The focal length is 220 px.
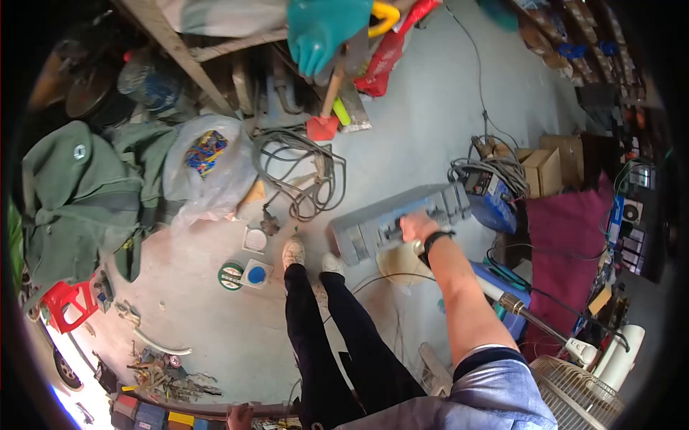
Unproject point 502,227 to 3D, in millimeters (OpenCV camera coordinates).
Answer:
(793, 53, 928)

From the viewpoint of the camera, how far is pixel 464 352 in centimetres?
19.6

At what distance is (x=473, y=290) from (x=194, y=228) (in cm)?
89.0

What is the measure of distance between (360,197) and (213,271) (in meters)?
0.694

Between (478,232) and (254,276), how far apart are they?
47.97 inches

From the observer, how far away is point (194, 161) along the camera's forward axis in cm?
50.2

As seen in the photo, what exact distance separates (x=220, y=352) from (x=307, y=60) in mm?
1292

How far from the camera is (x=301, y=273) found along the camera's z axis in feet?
2.577

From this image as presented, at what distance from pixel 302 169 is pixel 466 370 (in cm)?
78.2

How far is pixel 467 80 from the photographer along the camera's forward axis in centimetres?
95.6

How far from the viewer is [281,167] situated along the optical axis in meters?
0.769

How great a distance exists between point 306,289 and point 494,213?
35.06 inches

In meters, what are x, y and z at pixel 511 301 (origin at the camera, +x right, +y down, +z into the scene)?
(0.469, 0.241, 0.468)

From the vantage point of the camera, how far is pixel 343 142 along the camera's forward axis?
82.9 centimetres

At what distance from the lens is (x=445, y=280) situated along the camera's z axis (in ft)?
1.066

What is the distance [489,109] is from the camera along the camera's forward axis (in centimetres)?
101.8

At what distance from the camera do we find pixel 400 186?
94.4 cm

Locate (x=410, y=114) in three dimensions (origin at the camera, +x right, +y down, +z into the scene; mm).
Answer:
(282, -461, 888)
